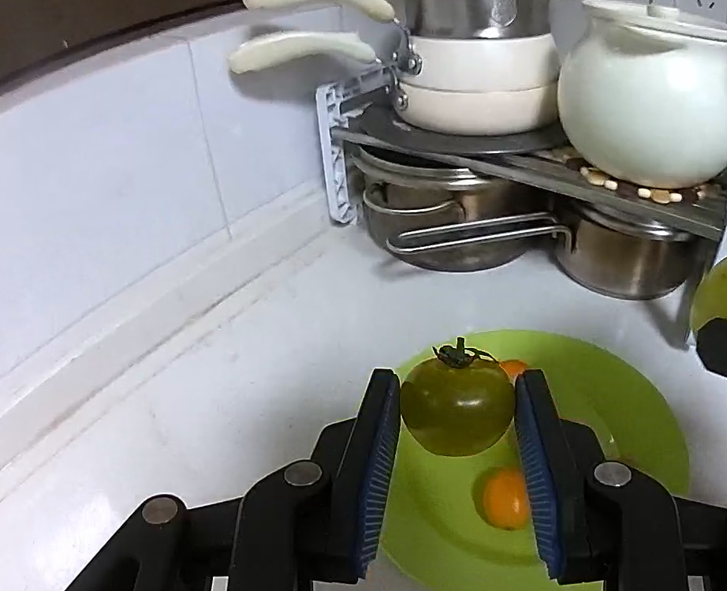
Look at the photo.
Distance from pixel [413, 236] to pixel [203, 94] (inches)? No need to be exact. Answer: about 9 inches
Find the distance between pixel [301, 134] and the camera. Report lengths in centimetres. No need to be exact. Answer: about 49 centimetres
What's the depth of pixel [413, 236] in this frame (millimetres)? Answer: about 399 millimetres
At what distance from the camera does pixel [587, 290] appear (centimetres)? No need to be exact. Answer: about 43 centimetres
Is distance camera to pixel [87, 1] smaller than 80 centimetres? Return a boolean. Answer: true
